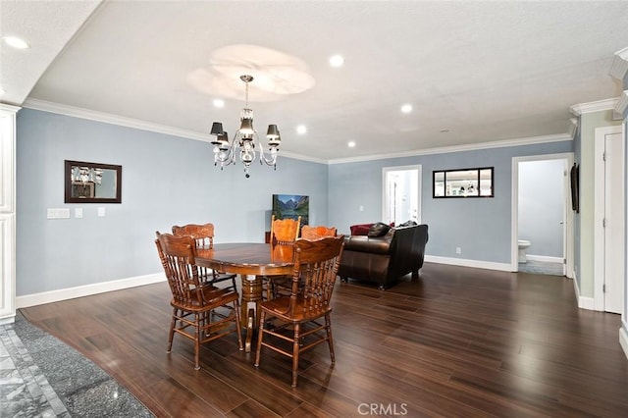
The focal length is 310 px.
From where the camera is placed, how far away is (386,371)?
2270 mm

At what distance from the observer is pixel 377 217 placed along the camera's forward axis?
762 cm

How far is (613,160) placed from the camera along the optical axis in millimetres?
3494

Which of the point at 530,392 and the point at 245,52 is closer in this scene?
the point at 530,392

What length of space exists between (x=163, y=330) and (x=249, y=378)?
1310 millimetres

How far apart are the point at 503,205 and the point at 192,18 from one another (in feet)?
19.7

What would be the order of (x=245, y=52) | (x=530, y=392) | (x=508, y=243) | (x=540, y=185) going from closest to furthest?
1. (x=530, y=392)
2. (x=245, y=52)
3. (x=508, y=243)
4. (x=540, y=185)

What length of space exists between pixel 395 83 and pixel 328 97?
0.79 meters

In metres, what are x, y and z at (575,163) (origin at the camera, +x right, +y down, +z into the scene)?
(3.82, -0.67, 4.51)

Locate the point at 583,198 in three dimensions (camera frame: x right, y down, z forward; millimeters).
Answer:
(3291, -126, 3770)

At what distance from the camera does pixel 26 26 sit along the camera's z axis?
6.10ft

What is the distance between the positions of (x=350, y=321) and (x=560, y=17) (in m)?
3.00

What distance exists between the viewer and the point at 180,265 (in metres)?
2.34

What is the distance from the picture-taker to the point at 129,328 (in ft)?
9.99

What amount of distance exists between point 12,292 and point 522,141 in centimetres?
772

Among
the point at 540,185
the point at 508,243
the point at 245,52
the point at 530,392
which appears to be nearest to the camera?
the point at 530,392

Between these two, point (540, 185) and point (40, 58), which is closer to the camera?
point (40, 58)

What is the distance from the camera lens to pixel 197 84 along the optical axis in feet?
10.5

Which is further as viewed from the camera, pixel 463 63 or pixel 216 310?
pixel 216 310

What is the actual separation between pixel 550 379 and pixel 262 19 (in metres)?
3.18

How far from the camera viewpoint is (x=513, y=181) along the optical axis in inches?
229

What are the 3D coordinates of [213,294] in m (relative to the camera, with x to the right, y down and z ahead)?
(-0.87, 0.74, 2.65)

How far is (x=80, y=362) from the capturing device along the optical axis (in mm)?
2383
